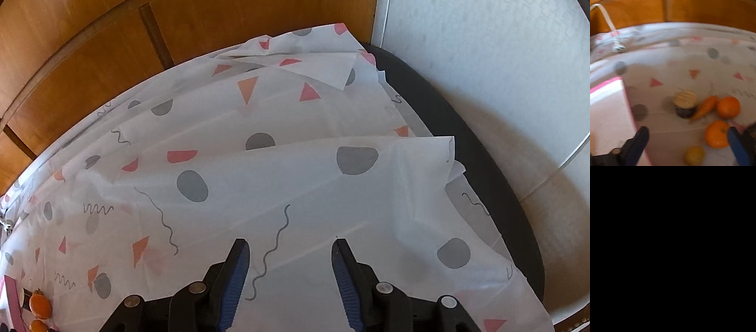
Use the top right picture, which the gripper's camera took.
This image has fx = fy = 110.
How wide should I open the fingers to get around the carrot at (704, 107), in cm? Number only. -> 2.0
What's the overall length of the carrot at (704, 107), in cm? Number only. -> 5.5
